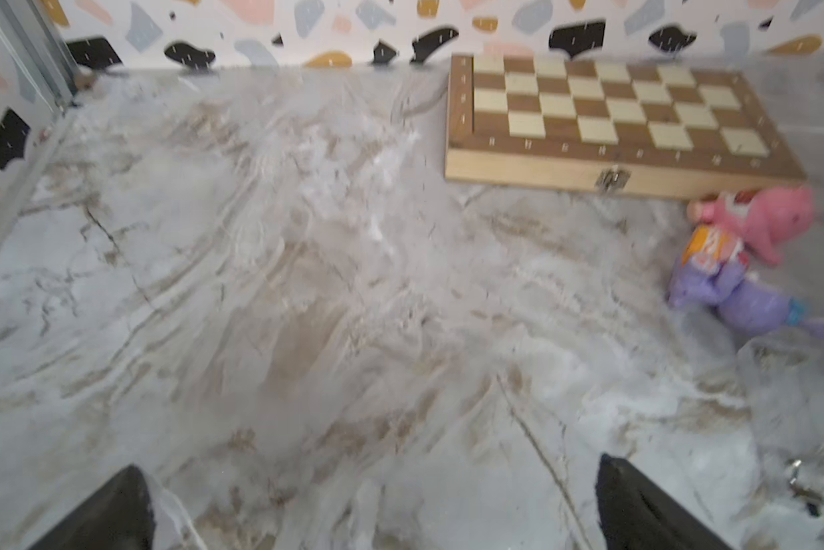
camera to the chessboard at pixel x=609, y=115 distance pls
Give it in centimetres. approx. 33.4 centimetres
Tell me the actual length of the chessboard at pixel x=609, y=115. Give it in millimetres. approx. 238 millimetres
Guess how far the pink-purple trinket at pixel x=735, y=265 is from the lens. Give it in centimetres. approx. 24.8 centimetres
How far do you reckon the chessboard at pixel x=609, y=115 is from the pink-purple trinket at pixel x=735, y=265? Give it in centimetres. approx. 13.4 centimetres
